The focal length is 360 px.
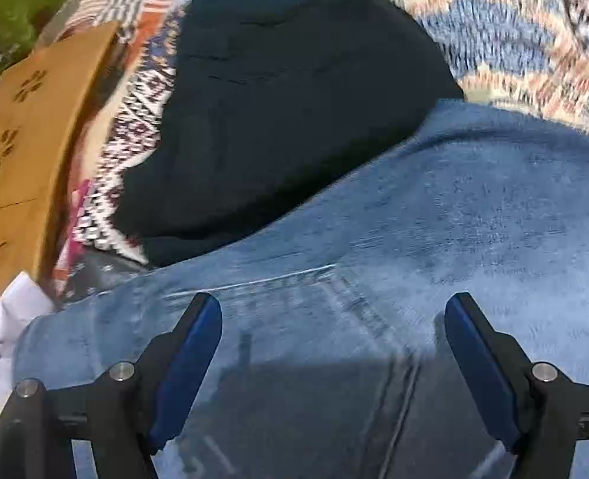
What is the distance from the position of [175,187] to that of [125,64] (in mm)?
467

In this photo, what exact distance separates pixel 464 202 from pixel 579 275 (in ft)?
0.221

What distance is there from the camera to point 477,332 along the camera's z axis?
3.41 inches

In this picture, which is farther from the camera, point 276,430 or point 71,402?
point 276,430

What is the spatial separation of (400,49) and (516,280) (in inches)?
6.66

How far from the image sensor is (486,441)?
107 millimetres

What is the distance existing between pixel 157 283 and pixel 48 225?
9.57 inches

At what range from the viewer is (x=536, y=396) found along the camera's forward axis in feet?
0.203

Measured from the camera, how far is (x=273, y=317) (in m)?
0.168

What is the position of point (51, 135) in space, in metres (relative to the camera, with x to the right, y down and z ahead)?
(-0.332, -0.128, 0.392)

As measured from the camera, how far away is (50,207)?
1.160ft

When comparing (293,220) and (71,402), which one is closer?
(71,402)

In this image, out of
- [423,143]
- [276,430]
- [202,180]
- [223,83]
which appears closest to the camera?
[276,430]

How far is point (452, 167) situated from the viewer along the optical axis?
0.525ft

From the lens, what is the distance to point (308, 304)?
0.541 feet

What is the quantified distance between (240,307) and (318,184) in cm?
8.7

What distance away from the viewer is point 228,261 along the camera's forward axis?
0.204 metres

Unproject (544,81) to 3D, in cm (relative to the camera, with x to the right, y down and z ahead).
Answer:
(18.4, -11.5, 20.2)

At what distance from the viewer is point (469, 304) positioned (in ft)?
0.325

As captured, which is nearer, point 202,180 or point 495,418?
point 495,418

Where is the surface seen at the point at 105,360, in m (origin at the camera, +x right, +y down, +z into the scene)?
(-0.118, 0.076, 0.194)

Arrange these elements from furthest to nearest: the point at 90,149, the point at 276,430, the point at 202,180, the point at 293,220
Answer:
1. the point at 90,149
2. the point at 202,180
3. the point at 293,220
4. the point at 276,430

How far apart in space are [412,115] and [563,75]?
0.158m
